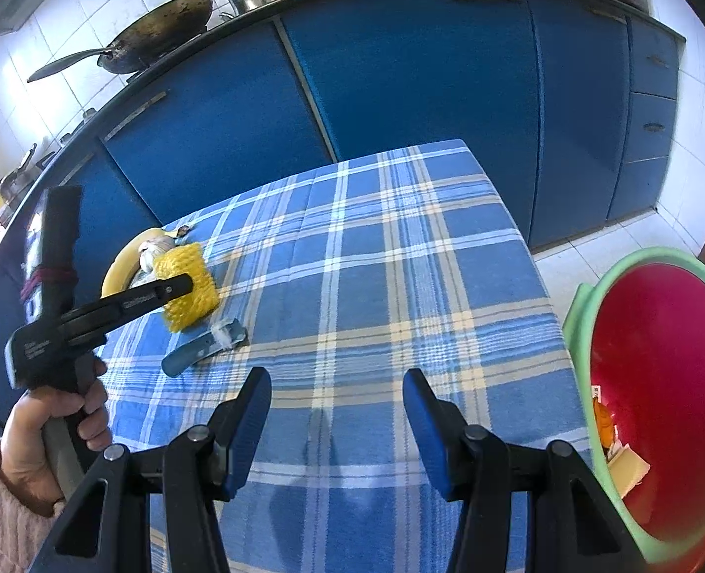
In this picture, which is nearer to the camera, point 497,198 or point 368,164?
point 497,198

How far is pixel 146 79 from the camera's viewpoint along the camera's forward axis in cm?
32.5

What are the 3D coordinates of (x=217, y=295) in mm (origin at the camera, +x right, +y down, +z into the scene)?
(-121, 8, 253)

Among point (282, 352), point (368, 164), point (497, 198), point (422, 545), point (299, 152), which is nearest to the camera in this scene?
point (422, 545)

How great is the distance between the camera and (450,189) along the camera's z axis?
0.260 m

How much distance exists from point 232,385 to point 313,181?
24.7cm

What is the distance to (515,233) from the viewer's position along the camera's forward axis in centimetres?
20.7

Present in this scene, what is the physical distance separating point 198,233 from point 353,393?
299 millimetres

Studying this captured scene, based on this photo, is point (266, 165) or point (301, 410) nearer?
point (301, 410)

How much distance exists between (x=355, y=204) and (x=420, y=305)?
136 millimetres

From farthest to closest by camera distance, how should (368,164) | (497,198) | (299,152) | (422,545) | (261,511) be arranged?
(299,152) → (368,164) → (497,198) → (261,511) → (422,545)

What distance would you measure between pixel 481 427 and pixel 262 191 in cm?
36.6

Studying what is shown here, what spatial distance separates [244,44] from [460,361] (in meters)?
0.509

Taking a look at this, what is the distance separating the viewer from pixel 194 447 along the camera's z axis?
0.066 m

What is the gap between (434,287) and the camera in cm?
19.7

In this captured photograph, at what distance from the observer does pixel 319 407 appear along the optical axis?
166 mm

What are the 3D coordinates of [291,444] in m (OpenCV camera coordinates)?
(-0.035, 0.091, 0.155)

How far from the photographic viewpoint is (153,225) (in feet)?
1.735

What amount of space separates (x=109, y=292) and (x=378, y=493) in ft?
1.300

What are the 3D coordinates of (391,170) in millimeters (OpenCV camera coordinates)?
(43, -126, 310)

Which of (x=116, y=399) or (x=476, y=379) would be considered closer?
(x=476, y=379)

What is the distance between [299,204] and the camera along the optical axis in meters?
0.315

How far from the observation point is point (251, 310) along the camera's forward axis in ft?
0.764
